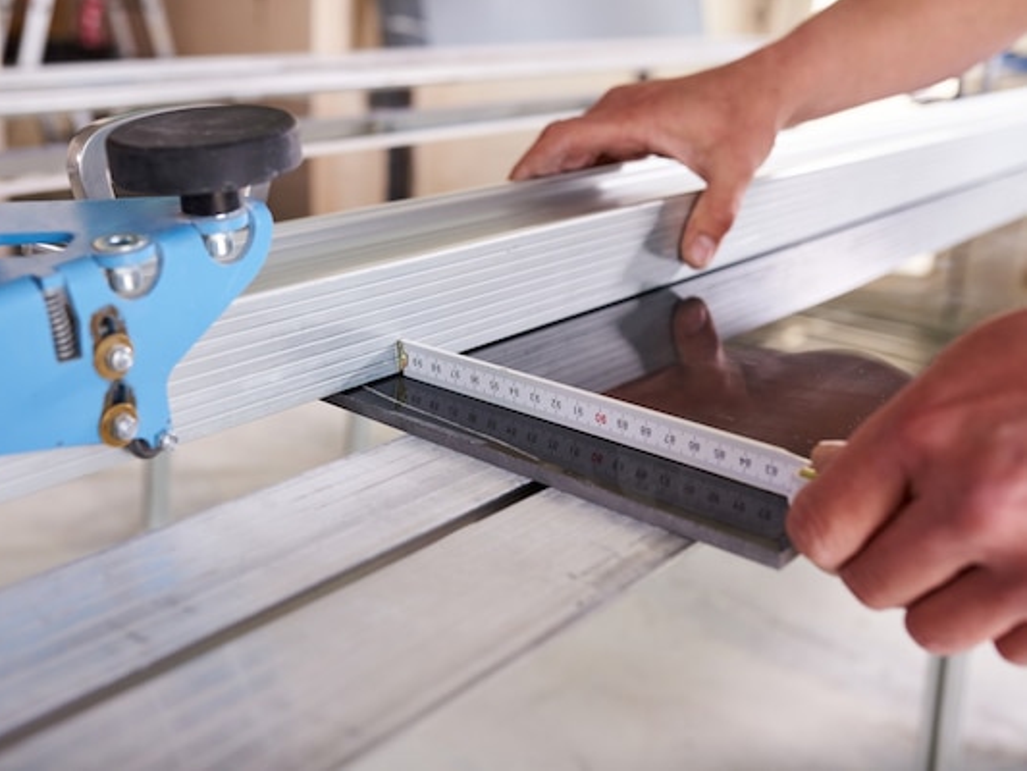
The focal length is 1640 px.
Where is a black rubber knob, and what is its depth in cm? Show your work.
Pixel: (203, 153)
Endpoints: (110, 162), (299, 145)
Apparent size = sqrt((299 - 110)**2 + (162 - 145)**2) = 190 px
Physical size ~ 6.4 cm
Distance from the camera = focal length * physical size / apparent size = 1640 * 6.4 / 190 = 55.2 cm
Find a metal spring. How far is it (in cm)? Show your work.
Pixel: (62, 324)
Endpoints: (52, 290), (70, 359)
Apparent size = sqrt((70 - 52)**2 + (359 - 290)**2) = 71 px
Physical size ~ 2.4 cm
Distance from the camera = focal length * physical size / apparent size = 1640 * 2.4 / 71 = 55.4 cm
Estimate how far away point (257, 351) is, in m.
0.648
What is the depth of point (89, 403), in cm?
56.6
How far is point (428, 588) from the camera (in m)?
0.555
